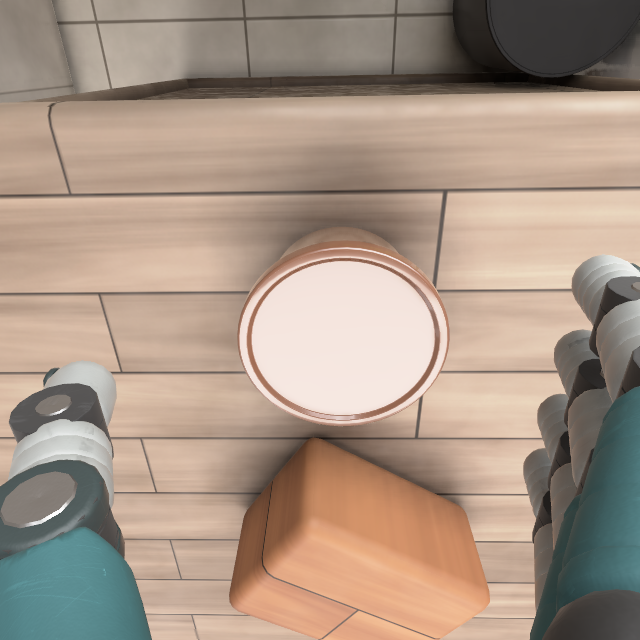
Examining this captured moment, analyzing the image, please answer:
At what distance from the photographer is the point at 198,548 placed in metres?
0.405

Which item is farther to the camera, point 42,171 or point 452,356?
point 452,356

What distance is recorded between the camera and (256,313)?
21.8 cm

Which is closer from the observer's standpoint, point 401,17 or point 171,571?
point 171,571

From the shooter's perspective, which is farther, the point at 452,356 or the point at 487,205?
the point at 452,356

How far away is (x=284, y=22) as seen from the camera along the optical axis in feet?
3.499

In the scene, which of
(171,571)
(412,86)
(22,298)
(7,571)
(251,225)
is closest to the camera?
(7,571)

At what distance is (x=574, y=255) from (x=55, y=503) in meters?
0.272

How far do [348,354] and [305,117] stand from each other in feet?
0.396

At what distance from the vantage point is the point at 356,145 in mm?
235

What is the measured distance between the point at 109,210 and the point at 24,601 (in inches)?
8.73

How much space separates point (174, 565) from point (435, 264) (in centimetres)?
36.0

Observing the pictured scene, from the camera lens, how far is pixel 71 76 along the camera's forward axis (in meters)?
1.131

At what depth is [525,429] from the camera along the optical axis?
0.328m

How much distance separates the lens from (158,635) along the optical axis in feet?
1.578

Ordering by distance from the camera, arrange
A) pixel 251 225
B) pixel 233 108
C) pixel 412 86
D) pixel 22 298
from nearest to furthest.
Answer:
pixel 233 108 → pixel 251 225 → pixel 22 298 → pixel 412 86

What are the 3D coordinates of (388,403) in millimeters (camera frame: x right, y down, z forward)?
(37, 45, 244)

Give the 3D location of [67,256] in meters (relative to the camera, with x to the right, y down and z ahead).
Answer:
(-0.148, -0.037, 0.269)

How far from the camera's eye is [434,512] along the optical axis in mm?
336

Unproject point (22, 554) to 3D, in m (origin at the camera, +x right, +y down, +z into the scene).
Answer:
(-0.052, 0.041, 0.080)

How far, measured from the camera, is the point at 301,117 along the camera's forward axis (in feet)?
0.752

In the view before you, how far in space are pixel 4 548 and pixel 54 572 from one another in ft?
0.043

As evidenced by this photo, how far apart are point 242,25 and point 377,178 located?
1053 mm
